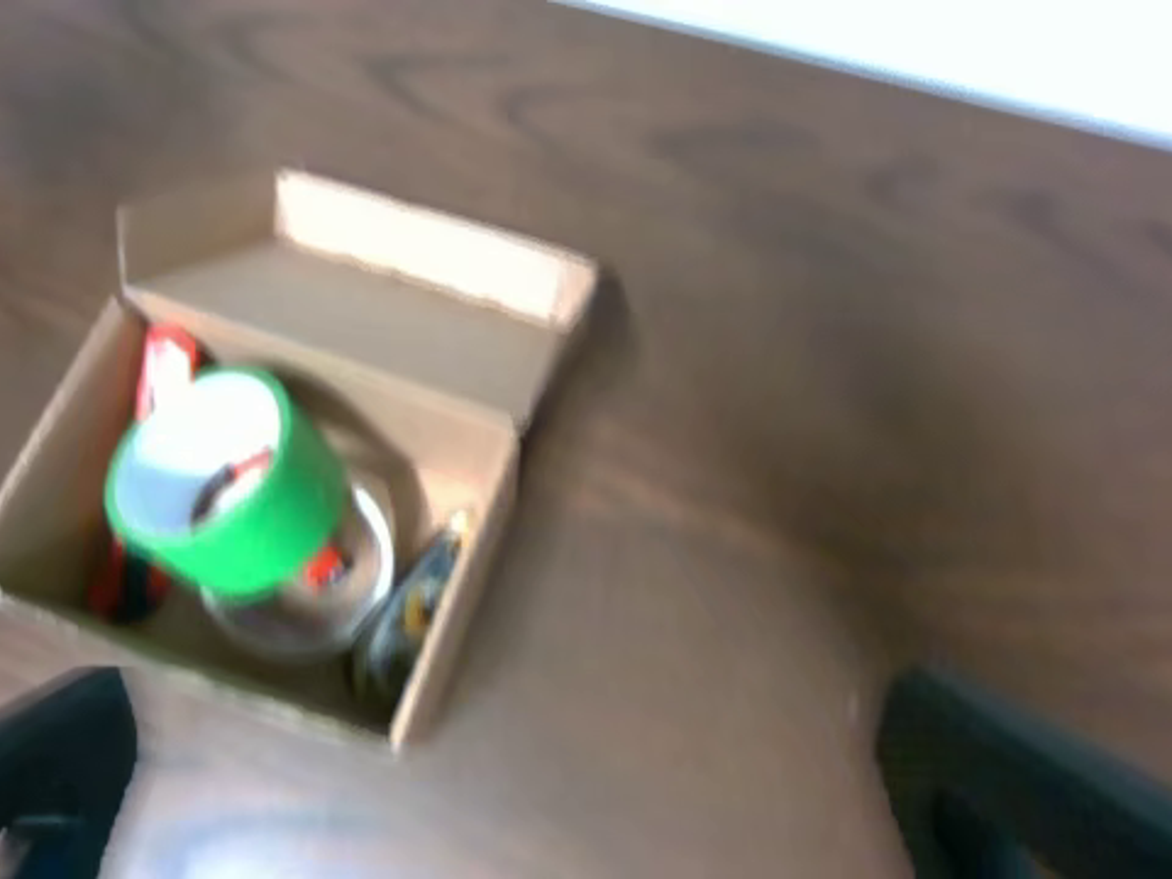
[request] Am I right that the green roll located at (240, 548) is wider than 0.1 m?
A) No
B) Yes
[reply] A
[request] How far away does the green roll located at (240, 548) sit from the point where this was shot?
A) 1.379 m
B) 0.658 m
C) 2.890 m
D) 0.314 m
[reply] D
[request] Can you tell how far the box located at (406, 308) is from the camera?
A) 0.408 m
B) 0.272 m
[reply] A
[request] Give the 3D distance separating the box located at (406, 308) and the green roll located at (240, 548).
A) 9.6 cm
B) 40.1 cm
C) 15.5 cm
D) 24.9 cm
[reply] C
